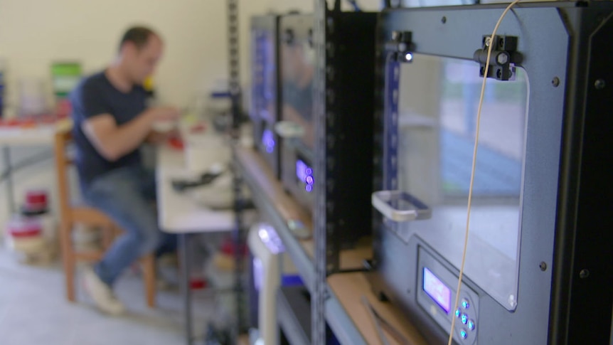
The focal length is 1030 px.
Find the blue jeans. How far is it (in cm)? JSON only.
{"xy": [129, 216], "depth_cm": 454.6}
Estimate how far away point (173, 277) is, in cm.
505.8
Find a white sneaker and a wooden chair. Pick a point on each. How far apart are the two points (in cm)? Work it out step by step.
White sneaker: at (102, 294), depth ≈ 460.8 cm
Wooden chair: at (87, 220), depth ≈ 472.6 cm
Difference in the image plane ≈ 33.6 cm
Depth difference = 472.6 - 460.8 = 11.8 cm
Total distance = sqrt(difference in the image plane^2 + depth difference^2) = sqrt(33.6^2 + 11.8^2) = 35.6 cm
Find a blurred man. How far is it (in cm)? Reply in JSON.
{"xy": [119, 159], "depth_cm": 472.6}
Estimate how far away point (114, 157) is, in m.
4.65
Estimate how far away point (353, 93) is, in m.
2.88
